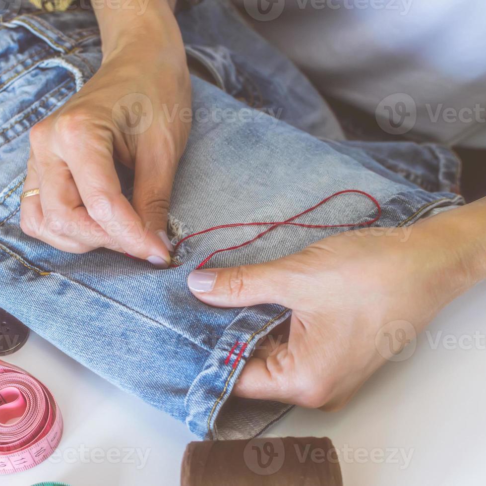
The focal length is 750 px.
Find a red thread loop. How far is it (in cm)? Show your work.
Pixel: (286, 223)
Endpoints: (176, 249), (380, 204)
Apparent span = √((380 - 176)² + (249 - 204)²) = 209 px
True span ≈ 11.7 cm
Distance = focal length · true span / apparent span = 750 · 11.7 / 209 = 42.0 cm
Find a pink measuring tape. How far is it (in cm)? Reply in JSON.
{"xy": [3, 415], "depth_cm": 39.9}
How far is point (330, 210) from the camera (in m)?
0.427
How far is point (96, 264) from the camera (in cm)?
41.7
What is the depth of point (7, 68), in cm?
48.9
